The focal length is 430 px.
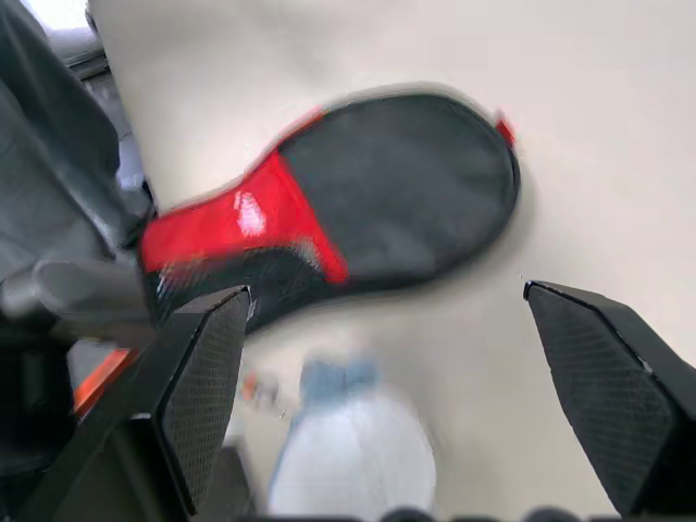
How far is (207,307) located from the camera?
0.276ft

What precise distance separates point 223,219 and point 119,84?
23.9 centimetres

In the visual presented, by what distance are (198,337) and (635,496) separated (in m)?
0.07

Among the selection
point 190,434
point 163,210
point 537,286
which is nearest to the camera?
point 190,434

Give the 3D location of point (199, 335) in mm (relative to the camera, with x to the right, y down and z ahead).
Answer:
(-24, 13, 73)

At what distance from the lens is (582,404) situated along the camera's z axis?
0.08m

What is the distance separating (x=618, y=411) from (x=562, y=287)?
35 millimetres

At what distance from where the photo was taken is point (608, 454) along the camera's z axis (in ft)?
0.24

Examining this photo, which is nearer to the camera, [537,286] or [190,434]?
[190,434]

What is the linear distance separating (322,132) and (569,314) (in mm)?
268

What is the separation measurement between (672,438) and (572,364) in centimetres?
2.5

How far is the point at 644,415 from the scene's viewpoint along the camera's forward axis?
6.5 centimetres

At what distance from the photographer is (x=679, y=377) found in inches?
2.50

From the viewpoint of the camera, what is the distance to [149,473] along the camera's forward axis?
6.1 cm

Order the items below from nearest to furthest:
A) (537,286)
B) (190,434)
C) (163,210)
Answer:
(190,434)
(537,286)
(163,210)

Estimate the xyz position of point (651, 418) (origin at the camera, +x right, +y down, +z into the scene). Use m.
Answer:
(0.046, 0.024, 0.063)

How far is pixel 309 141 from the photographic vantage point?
1.060ft

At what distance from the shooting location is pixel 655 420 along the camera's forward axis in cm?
6.3

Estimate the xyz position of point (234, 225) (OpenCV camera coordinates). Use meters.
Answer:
(-0.073, -0.023, 0.296)

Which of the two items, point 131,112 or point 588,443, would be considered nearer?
point 588,443

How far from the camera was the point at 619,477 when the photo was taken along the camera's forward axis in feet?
0.23

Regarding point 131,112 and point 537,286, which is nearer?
point 537,286
